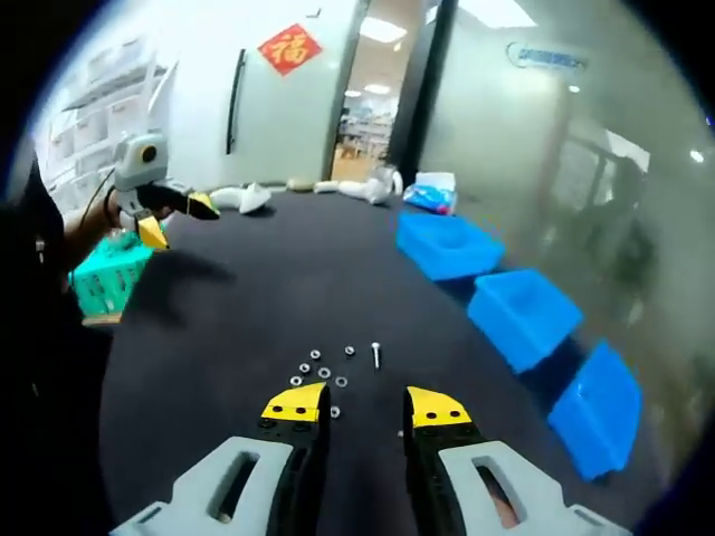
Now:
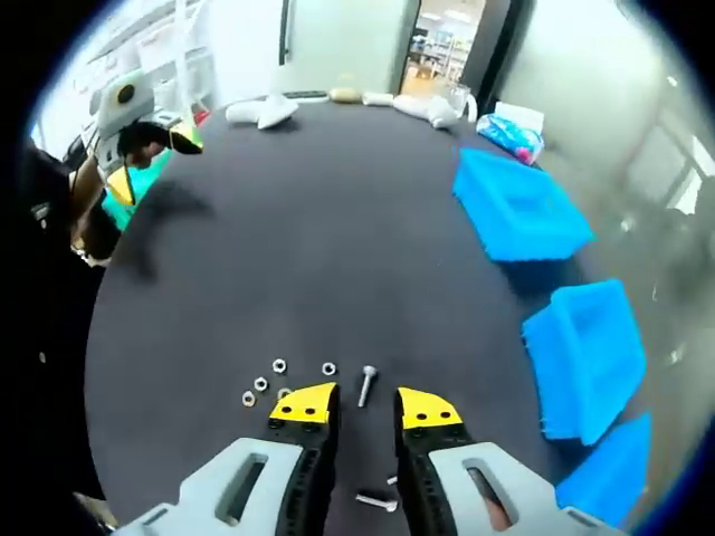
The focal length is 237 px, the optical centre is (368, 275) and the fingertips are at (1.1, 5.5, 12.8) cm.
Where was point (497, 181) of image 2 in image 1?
[427, 230]
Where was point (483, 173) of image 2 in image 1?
[416, 227]
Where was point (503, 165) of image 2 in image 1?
[429, 219]
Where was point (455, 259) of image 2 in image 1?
[408, 285]
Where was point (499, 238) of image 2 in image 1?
[434, 265]
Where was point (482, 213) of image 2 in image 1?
[419, 253]
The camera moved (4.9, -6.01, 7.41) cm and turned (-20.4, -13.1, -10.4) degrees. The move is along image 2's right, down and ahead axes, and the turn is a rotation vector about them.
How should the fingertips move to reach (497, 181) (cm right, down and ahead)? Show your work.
In image 1: (427, 230)
Lens distortion: too large to triangulate
Estimated depth: about 24.1 cm
Right of the camera: about 15.7 cm
Down from the camera: about -11.5 cm
From the fingertips = (right, down, depth) - fingertips = (15.7, -11.5, 24.1) - (1.1, 5.5, 12.8) = (14.6, -17.0, 11.3) cm
Would the fingertips close on that exact spot? no
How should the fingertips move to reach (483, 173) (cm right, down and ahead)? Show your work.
In image 1: (416, 227)
Lens distortion: too large to triangulate
Estimated depth: about 19.8 cm
Right of the camera: about 11.3 cm
Down from the camera: about -10.1 cm
From the fingertips = (right, down, depth) - fingertips = (11.3, -10.1, 19.8) - (1.1, 5.5, 12.8) = (10.2, -15.6, 7.0) cm
Would the fingertips close on that exact spot? no
